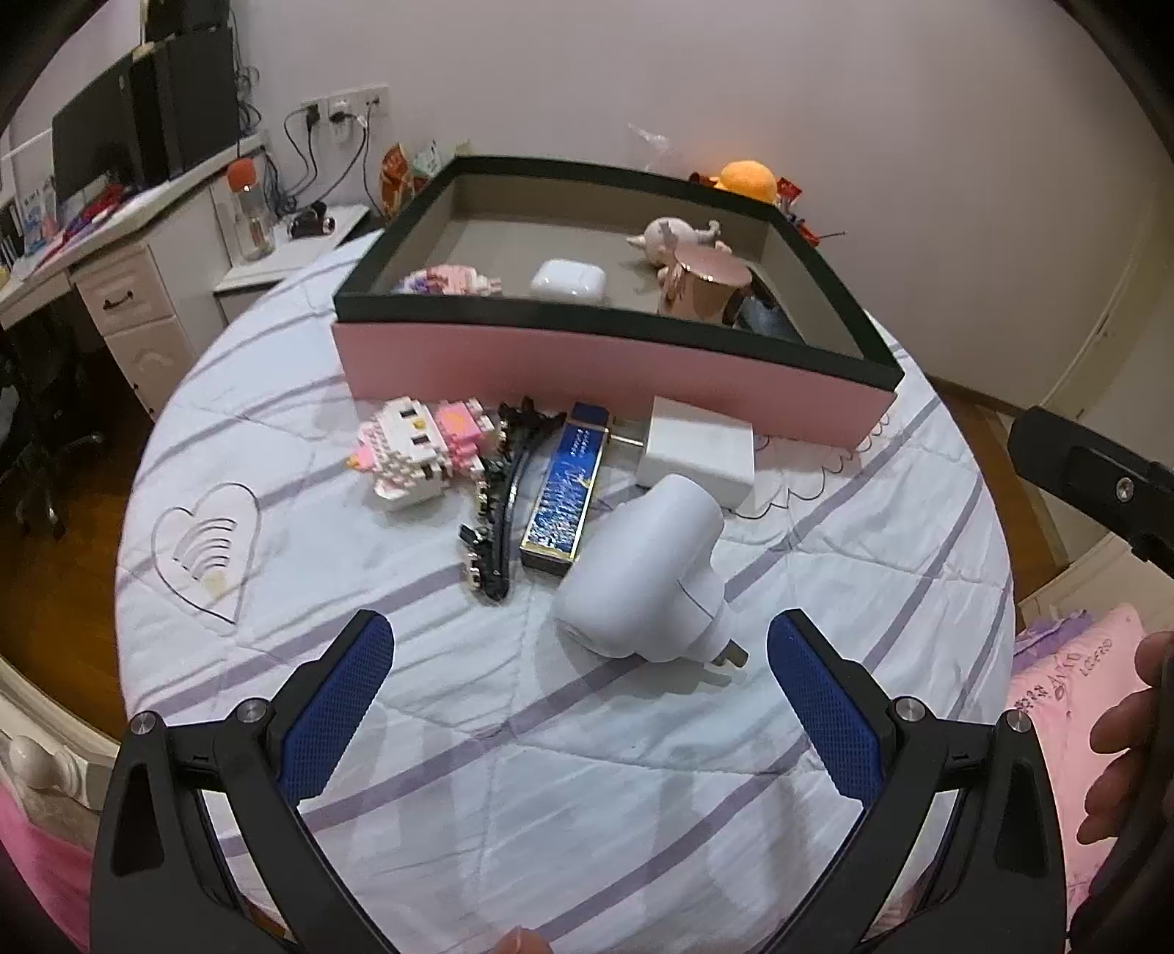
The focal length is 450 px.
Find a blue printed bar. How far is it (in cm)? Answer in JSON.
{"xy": [566, 492], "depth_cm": 17.6}
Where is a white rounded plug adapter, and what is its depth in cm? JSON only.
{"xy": [650, 577], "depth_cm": 12.6}
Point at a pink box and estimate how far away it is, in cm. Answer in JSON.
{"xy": [610, 379], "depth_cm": 19.9}
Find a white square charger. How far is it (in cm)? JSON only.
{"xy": [698, 450], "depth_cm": 18.9}
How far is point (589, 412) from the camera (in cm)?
20.2
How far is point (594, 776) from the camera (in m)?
0.12
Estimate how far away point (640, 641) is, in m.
0.13
